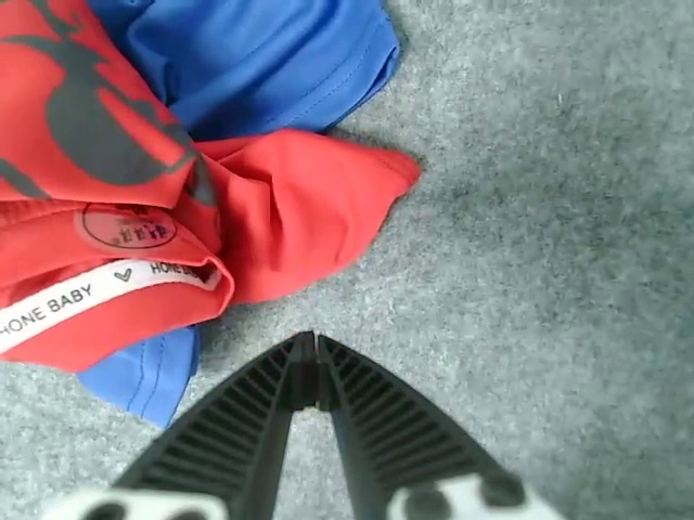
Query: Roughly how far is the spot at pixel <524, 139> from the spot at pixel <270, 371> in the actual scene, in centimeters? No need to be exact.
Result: 15
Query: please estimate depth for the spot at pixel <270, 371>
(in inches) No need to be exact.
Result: 4
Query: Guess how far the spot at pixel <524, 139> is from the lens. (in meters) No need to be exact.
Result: 0.21
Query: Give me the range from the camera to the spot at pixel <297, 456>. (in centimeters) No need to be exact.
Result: 23
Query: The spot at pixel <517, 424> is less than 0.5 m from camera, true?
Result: Yes
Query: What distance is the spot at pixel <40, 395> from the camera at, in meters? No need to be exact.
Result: 0.25
